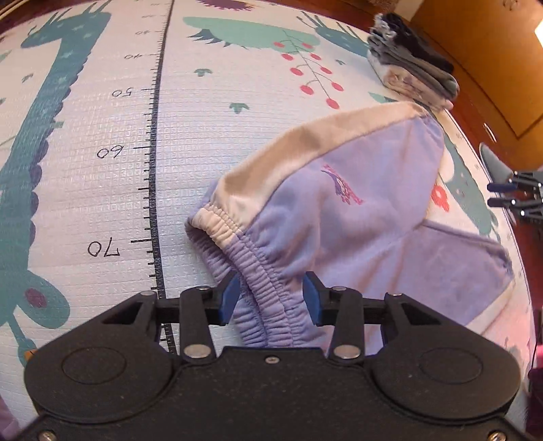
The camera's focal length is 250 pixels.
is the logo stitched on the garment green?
No, the logo on the garment is pinkish red.

What's the camera depth reading for the play mat @ (x=102, y=136) in m? Reply in plain English.
The camera's distance to the play mat @ (x=102, y=136) comes out to 0.219 m.

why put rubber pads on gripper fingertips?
Rubber adds friction, so the fingers can hold things without squeezing as hard.

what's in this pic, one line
A black gripper is over a lavender and cream garment on a printed mat, with a stack of folded clothes farther back.

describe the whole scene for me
A lavender garment with a cream stripe and a ribbed band is spread on a pale mat printed with cartoon animals, plants and a ruler scale. A black two-fingered gripper reaches in from the bottom edge. A stack of folded clothes sits near the top right, with a wooden floor beyond the mat.

distance from camera to the small embroidered logo @ (x=343, y=187) in m? Reply in plain English.
From where the picture was taken, the small embroidered logo @ (x=343, y=187) is about 0.264 m away.

Can you tell if the spot at (x=104, y=229) is more than 0.3 m away from the camera? Write 1 for yes and 0 for no.
0

